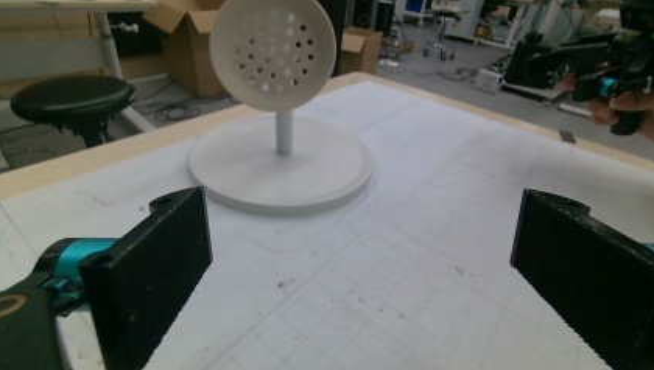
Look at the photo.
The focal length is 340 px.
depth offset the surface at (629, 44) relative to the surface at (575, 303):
27.6 cm
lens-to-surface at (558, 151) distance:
49.6 cm
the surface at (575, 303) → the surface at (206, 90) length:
236.9 cm
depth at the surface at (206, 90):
219.5 cm
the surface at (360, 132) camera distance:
48.3 cm
